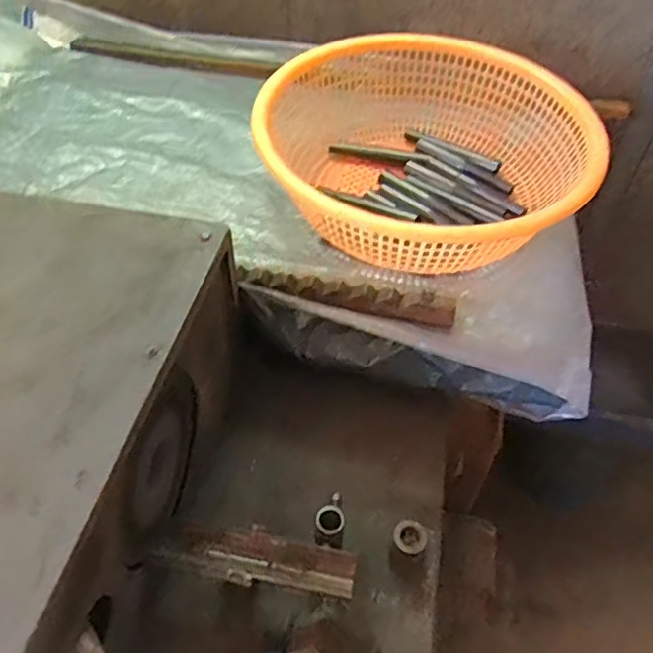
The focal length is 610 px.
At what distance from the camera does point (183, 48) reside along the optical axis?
1017 mm

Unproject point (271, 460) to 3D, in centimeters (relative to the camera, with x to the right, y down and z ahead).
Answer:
(-6.1, 14.9, 68.3)

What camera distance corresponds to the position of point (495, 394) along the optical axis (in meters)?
0.662

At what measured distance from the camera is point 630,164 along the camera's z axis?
1.107 meters

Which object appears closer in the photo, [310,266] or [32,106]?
[310,266]

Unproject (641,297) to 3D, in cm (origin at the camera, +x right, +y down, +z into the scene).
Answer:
(74.2, -6.8, 142.8)

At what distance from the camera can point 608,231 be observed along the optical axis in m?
1.322

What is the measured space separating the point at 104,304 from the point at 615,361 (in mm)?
1132

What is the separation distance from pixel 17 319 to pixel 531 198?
0.628m

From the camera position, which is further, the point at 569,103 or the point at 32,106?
the point at 32,106

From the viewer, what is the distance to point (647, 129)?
100.4cm

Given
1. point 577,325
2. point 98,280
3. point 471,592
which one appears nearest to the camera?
point 98,280

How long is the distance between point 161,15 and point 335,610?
38.09 inches

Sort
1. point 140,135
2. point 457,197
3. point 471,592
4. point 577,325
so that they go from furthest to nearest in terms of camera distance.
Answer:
point 471,592 → point 140,135 → point 457,197 → point 577,325

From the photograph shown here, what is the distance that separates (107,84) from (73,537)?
0.784 m

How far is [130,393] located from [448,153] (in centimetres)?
55.9

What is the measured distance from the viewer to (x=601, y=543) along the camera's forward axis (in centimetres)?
145.8

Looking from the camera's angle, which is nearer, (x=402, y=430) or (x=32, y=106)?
(x=402, y=430)

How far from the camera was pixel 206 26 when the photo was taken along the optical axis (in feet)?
3.373

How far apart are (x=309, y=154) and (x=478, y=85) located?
256mm

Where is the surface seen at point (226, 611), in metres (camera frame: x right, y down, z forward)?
(-0.094, 0.268, 0.588)

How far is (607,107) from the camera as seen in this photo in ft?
3.103

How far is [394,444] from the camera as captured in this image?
68.2 cm
